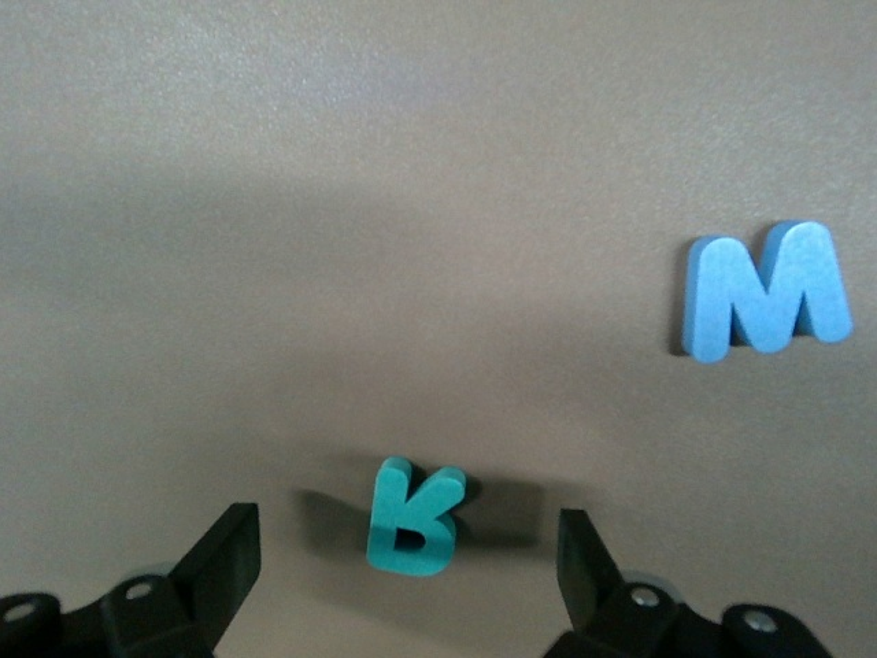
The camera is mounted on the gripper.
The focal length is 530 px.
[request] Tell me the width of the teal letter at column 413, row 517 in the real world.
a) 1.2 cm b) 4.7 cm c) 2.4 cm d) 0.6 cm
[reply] c
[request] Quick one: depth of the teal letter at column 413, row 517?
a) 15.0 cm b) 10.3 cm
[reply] a
